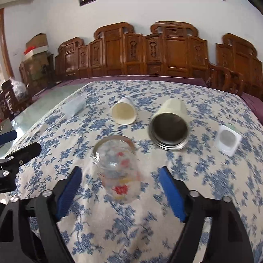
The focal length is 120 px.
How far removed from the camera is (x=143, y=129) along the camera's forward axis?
339mm

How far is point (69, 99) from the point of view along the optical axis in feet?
1.921

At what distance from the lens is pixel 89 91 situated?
0.620 meters

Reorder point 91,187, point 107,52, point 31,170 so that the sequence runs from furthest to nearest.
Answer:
point 107,52 > point 31,170 > point 91,187

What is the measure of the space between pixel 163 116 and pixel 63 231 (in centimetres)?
29.5

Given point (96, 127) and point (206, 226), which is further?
point (96, 127)

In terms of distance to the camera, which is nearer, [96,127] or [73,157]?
[73,157]

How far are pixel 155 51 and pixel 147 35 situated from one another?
9.29 inches

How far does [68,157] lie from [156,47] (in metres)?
1.329

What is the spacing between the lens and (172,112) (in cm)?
22.5

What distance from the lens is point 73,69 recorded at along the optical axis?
1.490 meters

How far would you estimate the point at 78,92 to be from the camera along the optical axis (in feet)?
2.092

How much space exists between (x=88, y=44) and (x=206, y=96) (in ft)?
5.044

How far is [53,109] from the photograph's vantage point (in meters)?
0.514

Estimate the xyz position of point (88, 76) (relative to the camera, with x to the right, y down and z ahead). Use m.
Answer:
(-0.553, -0.740, 1.472)

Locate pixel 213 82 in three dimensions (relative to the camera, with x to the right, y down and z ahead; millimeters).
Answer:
(697, -413, 822)

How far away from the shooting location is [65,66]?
151.3 cm
